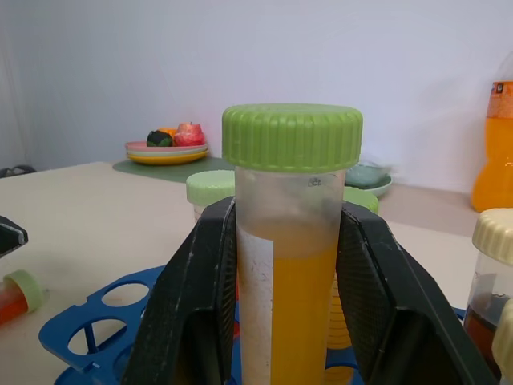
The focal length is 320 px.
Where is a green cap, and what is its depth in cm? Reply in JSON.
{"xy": [280, 138], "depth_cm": 6.3}
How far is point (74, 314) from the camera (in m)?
0.170
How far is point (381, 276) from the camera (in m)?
0.062
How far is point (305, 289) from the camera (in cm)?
8.0
